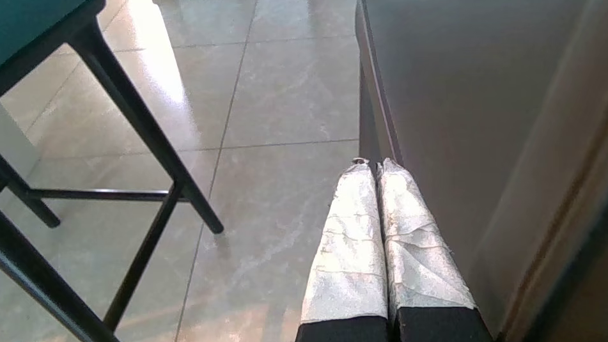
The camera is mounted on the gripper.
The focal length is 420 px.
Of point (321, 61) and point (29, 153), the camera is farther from point (321, 61).
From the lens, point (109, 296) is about 0.849 meters away.
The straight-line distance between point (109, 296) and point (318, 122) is 0.681 meters.
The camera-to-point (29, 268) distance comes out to 0.474 meters.
